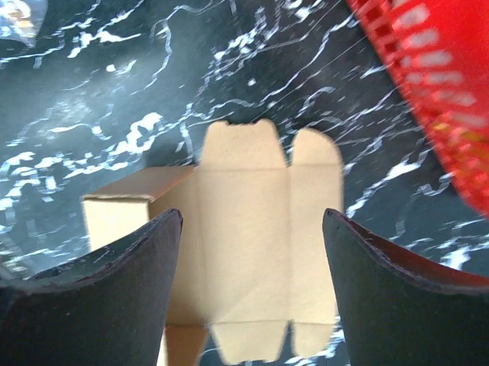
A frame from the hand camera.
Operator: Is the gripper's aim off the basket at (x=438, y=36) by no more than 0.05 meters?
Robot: No.
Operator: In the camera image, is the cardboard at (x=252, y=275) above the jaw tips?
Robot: No.
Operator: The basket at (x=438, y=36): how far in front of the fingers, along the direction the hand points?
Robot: Looks like 9.4 centimeters.
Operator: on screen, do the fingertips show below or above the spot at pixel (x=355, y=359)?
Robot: In the picture, the fingertips are above the spot at pixel (x=355, y=359).
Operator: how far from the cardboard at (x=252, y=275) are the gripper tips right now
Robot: Around 20.3 centimeters to the cardboard at (x=252, y=275).
